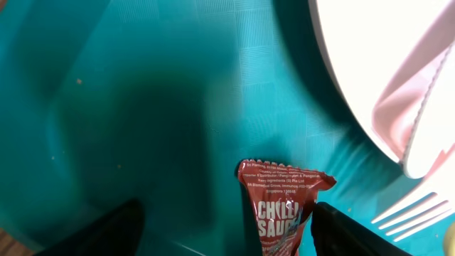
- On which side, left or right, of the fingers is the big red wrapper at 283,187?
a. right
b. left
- a
